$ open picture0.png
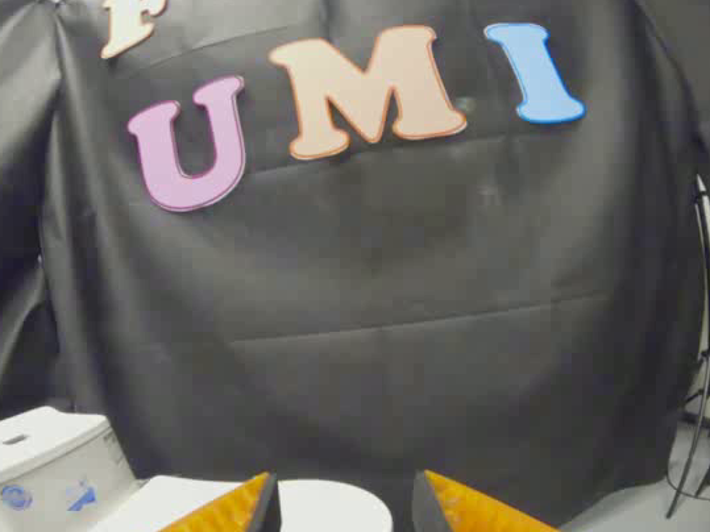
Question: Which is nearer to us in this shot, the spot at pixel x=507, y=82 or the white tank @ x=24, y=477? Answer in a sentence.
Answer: That would be the white tank @ x=24, y=477.

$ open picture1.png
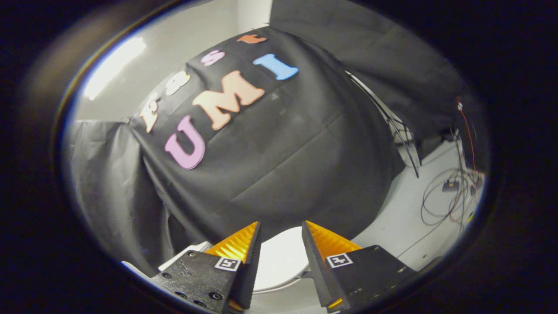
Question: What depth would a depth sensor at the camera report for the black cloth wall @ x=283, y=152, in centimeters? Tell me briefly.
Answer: 69.2 centimeters or so.

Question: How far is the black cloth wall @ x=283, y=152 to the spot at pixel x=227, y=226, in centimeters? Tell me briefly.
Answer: Just about 59.3 centimeters.

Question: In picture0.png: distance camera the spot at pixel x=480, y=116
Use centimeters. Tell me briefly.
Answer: Roughly 82.3 centimeters from the viewpoint.

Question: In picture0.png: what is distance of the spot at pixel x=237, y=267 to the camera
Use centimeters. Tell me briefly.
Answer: Somewhere near 83.4 centimeters.

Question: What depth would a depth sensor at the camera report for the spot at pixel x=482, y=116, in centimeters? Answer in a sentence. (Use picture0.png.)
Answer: Its depth is about 82.3 centimeters.

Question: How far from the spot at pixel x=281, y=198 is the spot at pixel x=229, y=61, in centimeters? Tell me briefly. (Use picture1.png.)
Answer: About 114.8 centimeters apart.

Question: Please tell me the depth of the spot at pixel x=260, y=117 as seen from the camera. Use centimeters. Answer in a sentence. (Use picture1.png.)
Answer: It's about 71.1 centimeters away.

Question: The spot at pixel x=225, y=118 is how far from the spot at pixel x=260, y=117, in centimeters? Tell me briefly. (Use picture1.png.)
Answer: ~20.3 centimeters

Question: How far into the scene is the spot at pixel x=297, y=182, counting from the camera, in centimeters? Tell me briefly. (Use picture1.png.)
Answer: Depth: 68.4 centimeters.

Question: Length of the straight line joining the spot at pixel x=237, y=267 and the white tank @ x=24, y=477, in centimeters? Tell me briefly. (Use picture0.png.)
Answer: Somewhere around 60.9 centimeters.

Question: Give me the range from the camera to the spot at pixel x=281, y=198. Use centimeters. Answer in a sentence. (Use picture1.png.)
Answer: I'd estimate 68.8 centimeters.

